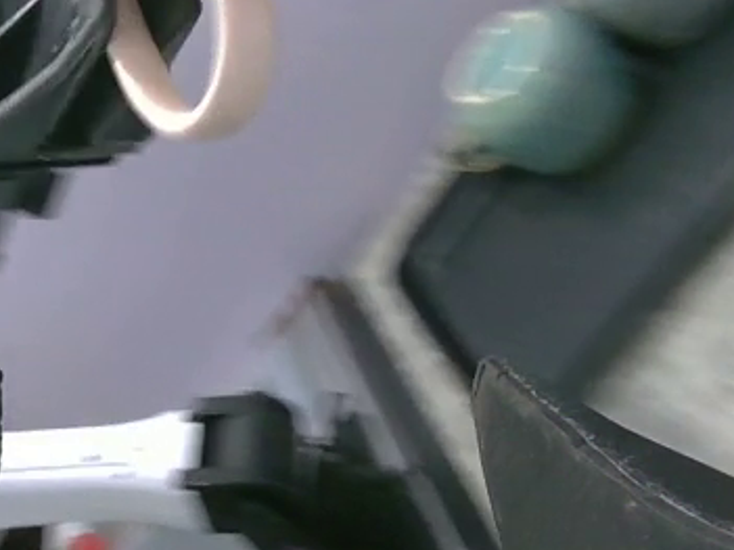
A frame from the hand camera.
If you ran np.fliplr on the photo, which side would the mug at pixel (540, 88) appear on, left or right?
Left
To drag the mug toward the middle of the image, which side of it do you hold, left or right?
Left
